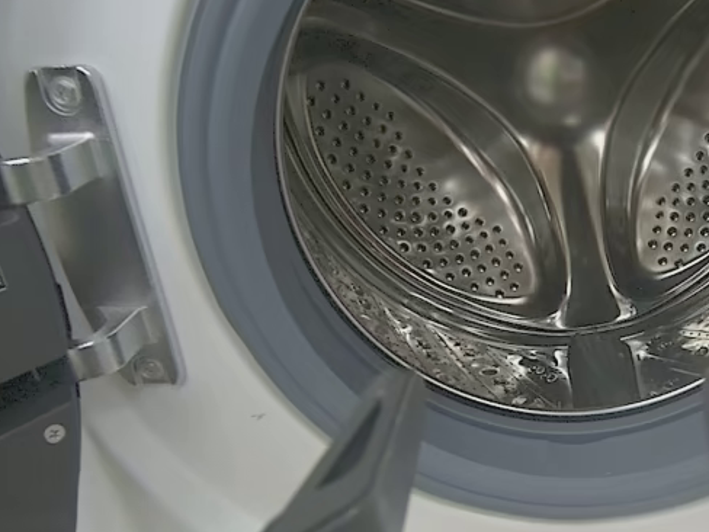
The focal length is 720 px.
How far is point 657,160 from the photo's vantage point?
26.22 inches

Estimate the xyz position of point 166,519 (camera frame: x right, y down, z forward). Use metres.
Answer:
(-0.094, 0.130, 0.394)

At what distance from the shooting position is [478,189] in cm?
71.8

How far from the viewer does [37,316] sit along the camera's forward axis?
12.37 inches

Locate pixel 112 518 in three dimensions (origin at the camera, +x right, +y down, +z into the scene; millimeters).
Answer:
(-120, 129, 399)

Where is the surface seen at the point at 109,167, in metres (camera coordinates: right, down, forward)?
(-0.096, -0.039, 0.340)

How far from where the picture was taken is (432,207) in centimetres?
74.1

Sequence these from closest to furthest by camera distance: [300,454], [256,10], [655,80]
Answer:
[256,10], [300,454], [655,80]

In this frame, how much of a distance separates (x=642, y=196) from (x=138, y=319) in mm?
502

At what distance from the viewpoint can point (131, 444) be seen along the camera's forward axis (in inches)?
15.40

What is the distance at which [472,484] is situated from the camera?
371 millimetres

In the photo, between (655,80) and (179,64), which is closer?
(179,64)

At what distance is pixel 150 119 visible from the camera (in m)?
0.33

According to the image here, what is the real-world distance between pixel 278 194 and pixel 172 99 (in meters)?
0.06

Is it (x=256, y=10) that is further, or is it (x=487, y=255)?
(x=487, y=255)

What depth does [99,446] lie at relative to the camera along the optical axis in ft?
1.26

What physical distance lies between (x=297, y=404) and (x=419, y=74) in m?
0.40

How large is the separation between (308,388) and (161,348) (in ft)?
0.22

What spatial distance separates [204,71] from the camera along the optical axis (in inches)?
12.53

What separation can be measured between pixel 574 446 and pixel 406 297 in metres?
0.38

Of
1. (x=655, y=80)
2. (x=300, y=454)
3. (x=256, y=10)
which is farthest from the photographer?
(x=655, y=80)

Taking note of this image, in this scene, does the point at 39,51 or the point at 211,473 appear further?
the point at 211,473

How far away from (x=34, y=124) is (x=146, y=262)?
0.07 meters
